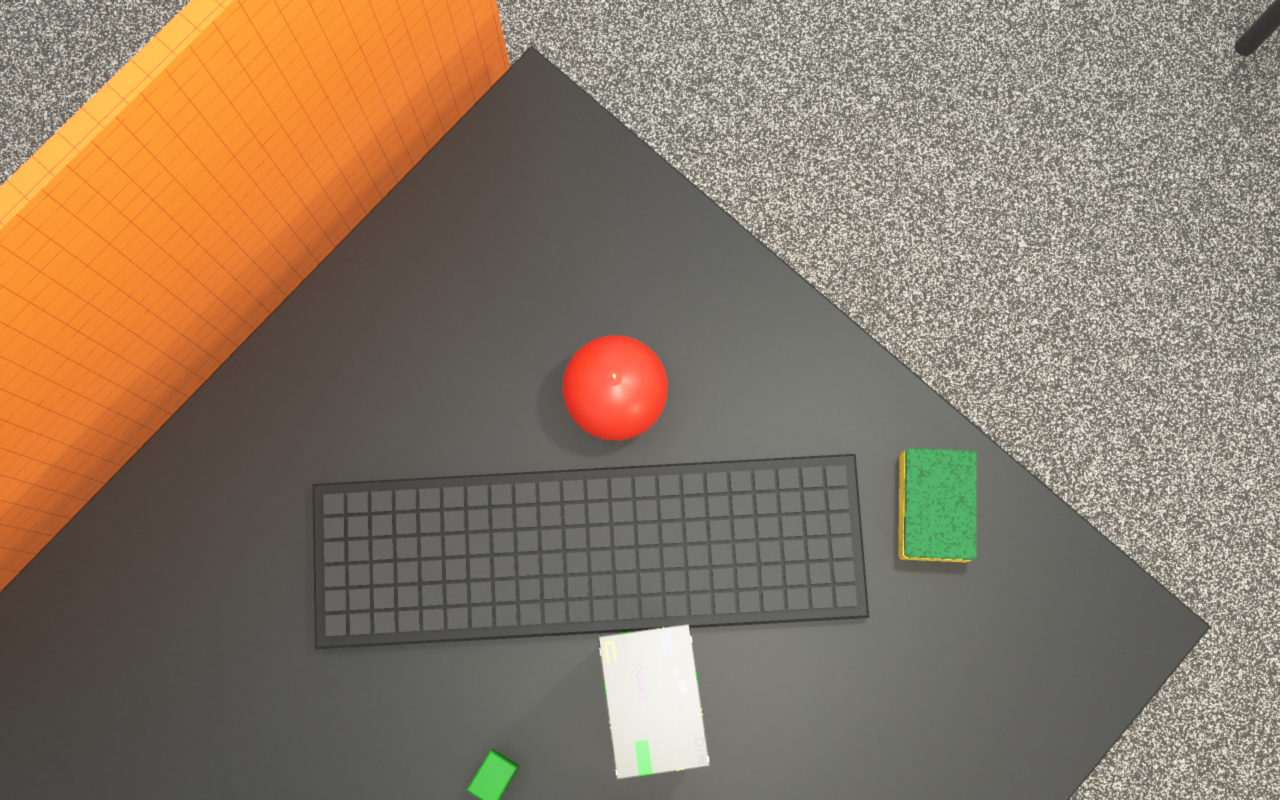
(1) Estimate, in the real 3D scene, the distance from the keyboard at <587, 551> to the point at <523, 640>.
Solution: About 3.4 inches
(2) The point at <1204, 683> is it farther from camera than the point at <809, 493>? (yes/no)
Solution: Yes
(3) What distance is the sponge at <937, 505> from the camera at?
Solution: About 44.7 inches
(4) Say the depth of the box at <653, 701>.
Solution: About 38.4 inches
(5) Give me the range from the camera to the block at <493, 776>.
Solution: About 43.5 inches
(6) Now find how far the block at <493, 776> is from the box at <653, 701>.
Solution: About 7.7 inches
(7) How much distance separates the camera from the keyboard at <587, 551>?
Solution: About 45.1 inches
